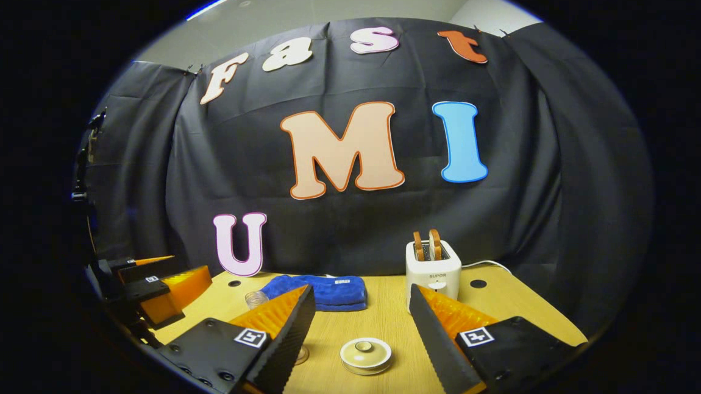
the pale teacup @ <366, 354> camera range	9.0 in
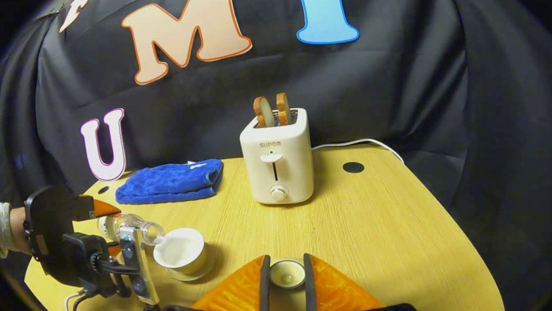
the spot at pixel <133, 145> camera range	28.3 in
